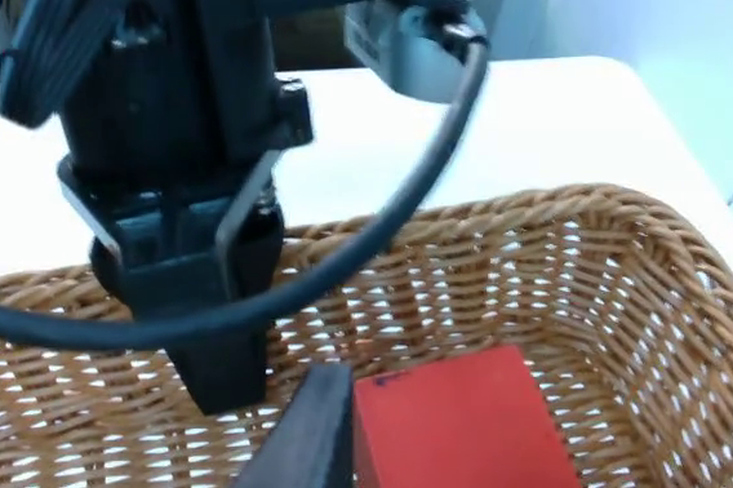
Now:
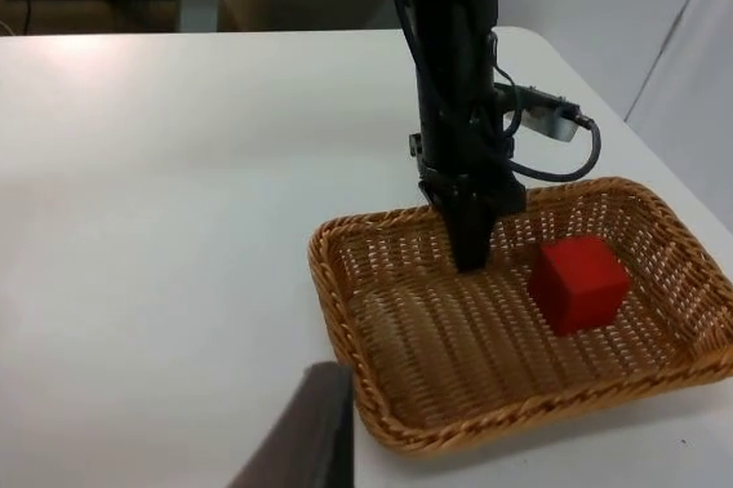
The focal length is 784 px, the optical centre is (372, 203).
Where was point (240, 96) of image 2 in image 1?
hidden
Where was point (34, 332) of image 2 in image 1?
out of view
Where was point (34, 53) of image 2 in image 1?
out of view
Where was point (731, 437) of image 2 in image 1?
out of view
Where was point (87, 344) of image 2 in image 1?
out of view
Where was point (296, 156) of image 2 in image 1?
hidden
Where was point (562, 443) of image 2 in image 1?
out of view
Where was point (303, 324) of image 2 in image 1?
out of view
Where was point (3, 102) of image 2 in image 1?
out of view
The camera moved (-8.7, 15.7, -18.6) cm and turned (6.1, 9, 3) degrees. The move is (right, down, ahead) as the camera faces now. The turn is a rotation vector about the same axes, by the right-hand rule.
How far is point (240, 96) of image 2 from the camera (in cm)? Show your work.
Match in image 1: hidden, so can't triangulate
Estimated depth ~ 80.4 cm
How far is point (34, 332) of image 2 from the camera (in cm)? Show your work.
Match in image 1: out of view, so can't triangulate
Estimated depth ~ 54.7 cm
